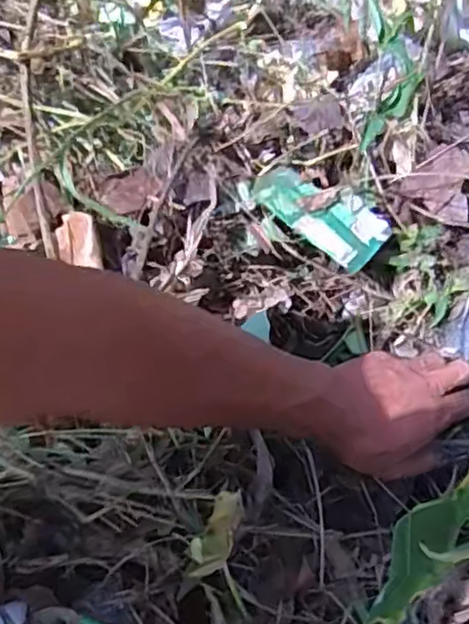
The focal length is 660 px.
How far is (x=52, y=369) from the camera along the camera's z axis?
0.919 ft

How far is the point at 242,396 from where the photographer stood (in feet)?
1.245

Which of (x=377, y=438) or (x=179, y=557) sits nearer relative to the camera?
(x=377, y=438)

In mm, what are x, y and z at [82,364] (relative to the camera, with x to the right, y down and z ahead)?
(-65, 23, 291)

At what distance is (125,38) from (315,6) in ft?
1.112

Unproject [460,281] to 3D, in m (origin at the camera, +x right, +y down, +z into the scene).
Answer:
(0.215, -0.029, 0.608)

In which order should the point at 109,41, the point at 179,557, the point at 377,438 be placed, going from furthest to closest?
1. the point at 109,41
2. the point at 179,557
3. the point at 377,438

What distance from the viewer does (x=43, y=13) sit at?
57.7 cm

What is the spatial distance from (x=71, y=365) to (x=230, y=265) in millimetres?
339

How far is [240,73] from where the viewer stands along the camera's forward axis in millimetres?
814

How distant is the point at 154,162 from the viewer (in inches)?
22.47

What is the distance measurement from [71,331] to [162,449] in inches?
10.59

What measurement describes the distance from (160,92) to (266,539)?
0.395m

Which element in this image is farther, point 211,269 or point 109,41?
point 109,41

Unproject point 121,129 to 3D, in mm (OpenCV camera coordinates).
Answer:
(-96, -158, 580)

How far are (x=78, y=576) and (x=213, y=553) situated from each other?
218 millimetres

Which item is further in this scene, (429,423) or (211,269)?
(211,269)

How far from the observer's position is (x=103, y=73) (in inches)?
23.58

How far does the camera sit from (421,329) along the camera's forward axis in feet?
2.064

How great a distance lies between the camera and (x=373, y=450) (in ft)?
1.577

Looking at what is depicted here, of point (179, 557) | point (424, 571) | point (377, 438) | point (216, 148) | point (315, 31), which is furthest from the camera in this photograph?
point (315, 31)

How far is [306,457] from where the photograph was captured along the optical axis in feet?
1.847

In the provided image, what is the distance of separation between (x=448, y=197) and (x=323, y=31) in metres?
0.413
